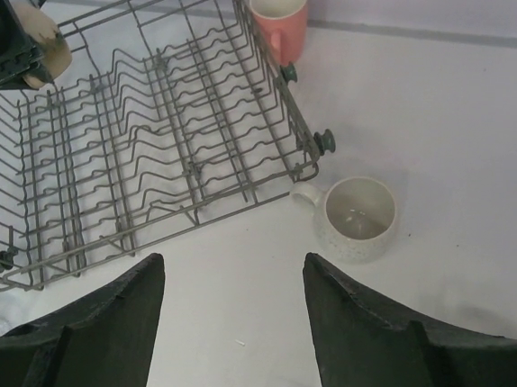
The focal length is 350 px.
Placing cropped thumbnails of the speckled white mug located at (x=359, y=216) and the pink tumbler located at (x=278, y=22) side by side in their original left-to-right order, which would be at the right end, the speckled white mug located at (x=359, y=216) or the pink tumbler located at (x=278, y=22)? The speckled white mug
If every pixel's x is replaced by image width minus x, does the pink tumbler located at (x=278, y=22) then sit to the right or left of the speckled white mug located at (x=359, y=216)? Right
